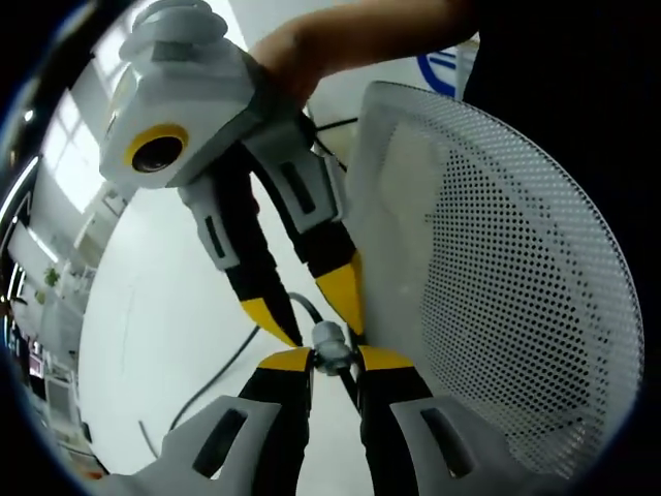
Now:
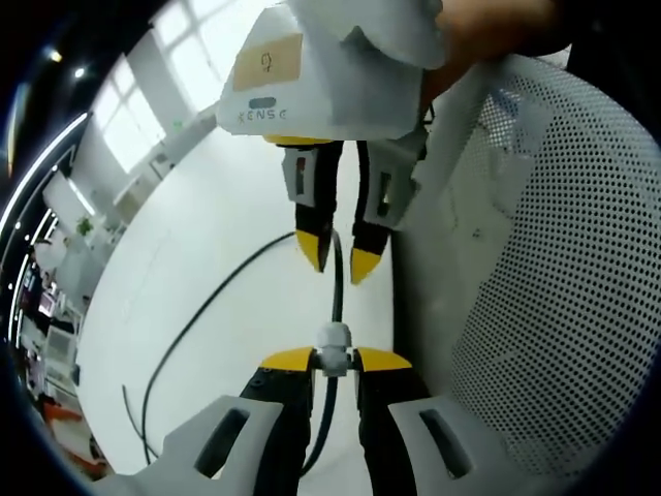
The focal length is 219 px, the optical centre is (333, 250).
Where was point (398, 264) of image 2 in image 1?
hidden
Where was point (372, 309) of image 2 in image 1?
[328, 319]
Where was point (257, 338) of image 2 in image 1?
[242, 359]
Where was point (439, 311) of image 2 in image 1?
[384, 311]
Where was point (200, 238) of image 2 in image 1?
[170, 277]
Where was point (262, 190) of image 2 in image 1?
hidden
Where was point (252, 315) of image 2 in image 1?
[233, 341]
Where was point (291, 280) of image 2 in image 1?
hidden
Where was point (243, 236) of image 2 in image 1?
[208, 271]
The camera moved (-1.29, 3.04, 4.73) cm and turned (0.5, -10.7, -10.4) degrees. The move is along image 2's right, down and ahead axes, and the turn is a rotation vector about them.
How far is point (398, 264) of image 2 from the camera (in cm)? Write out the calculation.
In image 1: hidden, so can't triangulate
Depth ≈ 25.5 cm
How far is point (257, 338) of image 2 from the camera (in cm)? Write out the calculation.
In image 1: (242, 359)
Lens distortion: too large to triangulate
Depth ≈ 23.4 cm
